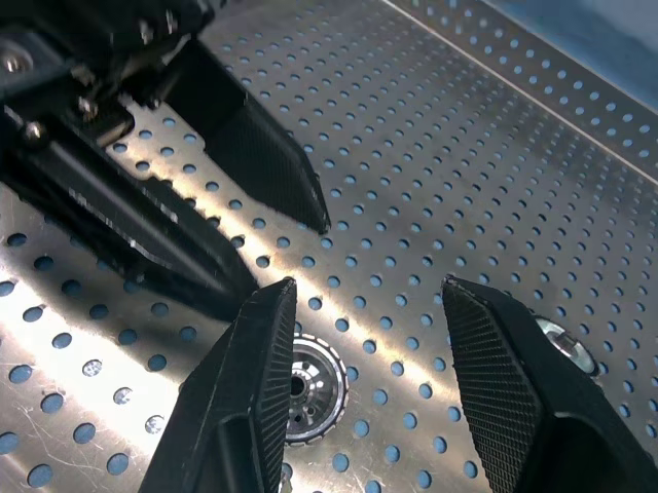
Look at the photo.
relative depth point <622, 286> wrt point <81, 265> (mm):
105
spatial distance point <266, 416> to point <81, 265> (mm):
150
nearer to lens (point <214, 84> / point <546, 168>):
point <214, 84>
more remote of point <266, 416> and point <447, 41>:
point <447, 41>
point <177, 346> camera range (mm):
174
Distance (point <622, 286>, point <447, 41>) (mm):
277
